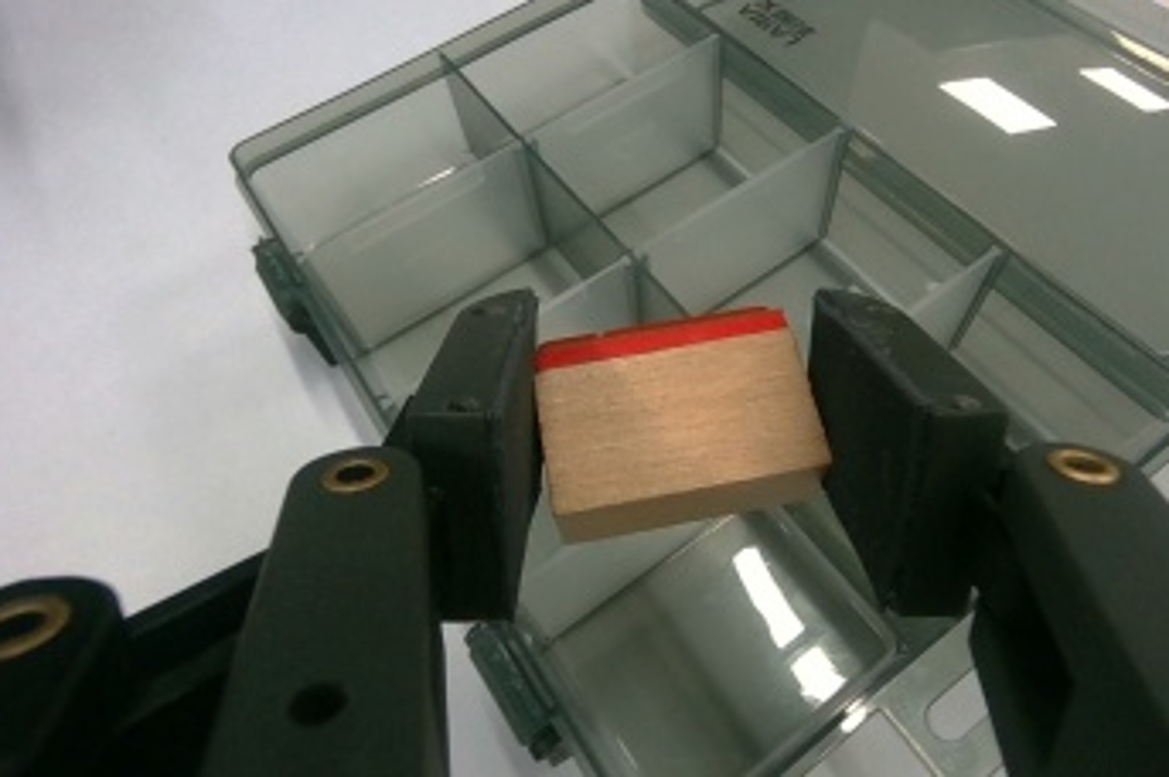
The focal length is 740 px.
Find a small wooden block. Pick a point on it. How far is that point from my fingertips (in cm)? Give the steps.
Where the fingertips would meet: pixel (681, 410), depth ≈ 11.2 cm
Small wooden block: pixel (679, 427), depth ≈ 8.8 cm
Ahead = object depth - fingertip depth = 8.8 - 11.2 = -2.4 cm
Right of the fingertips ≈ -0.2 cm
Down from the fingertips ≈ 0.1 cm
Total distance = sqrt(ahead^2 + right^2 + down^2) = sqrt((-2.4)^2 + (-0.2)^2 + 0.1^2) = 2.4 cm
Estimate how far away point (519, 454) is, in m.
0.082
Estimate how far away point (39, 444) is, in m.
0.203
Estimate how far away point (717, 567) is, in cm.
17.0
